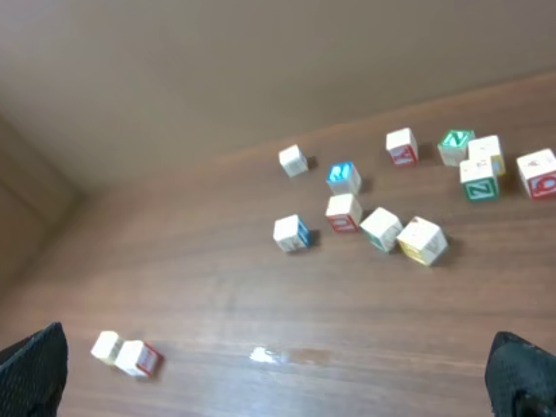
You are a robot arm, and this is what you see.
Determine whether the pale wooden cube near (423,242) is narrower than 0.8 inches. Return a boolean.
False
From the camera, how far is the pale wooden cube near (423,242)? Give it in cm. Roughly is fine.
40 centimetres.
